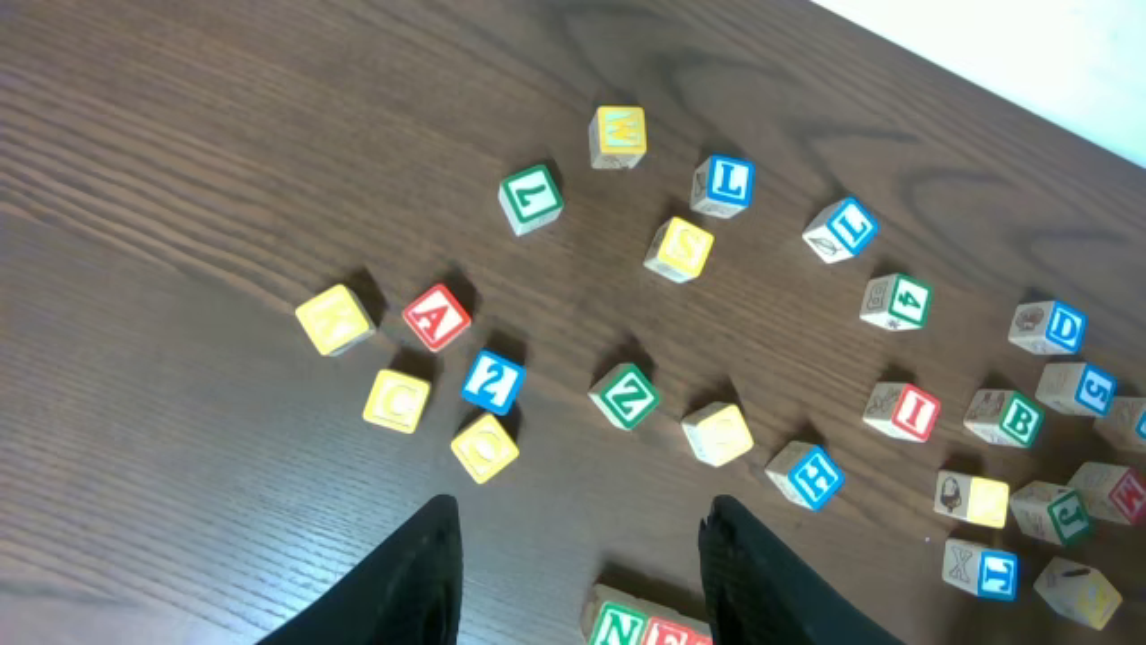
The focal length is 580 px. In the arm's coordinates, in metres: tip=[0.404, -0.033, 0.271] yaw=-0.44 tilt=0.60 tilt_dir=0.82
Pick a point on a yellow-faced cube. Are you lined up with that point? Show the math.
Yellow-faced cube: at (484, 447)
Where the gripper would land if lowered straight down: (486, 426)
Gap right in the image: about -0.001 m
Gap up in the image: about -0.013 m
Image right, in the arm's axes = (cos(yaw), sin(yaw)) = (cos(-0.44), sin(-0.44)) = (0.905, -0.426)
Image up, in the arm's axes = (-sin(yaw), cos(yaw)) = (0.426, 0.905)
Move = gap right * image right + gap up * image up = -0.001 * (0.905, -0.426) + (-0.013) * (0.426, 0.905) = (-0.006, -0.011) m
Goal = tip + move = (0.404, -0.033) + (-0.006, -0.011) = (0.398, -0.044) m
Distance to move = sqrt((-0.006)^2 + (-0.011)^2) = 0.013 m
Lined up (within 0.02 m)? 0.013 < 0.02, so yes
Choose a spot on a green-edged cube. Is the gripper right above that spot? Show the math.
Green-edged cube: at (530, 199)
Where the gripper would land if lowered straight down: (486, 426)
Gap right in the image: about 0.023 m
Gap up in the image: about 0.135 m
Image right, in the arm's axes = (cos(yaw), sin(yaw)) = (cos(-0.44), sin(-0.44)) = (0.905, -0.426)
Image up, in the arm's axes = (-sin(yaw), cos(yaw)) = (0.426, 0.905)
Move = gap right * image right + gap up * image up = 0.023 * (0.905, -0.426) + 0.135 * (0.426, 0.905) = (0.078, 0.112) m
Goal = tip + move = (0.404, -0.033) + (0.078, 0.112) = (0.482, 0.079) m
Distance to move = sqrt(0.078^2 + 0.112^2) = 0.136 m
Lined up (within 0.02 m)? 0.136 >= 0.02, so no
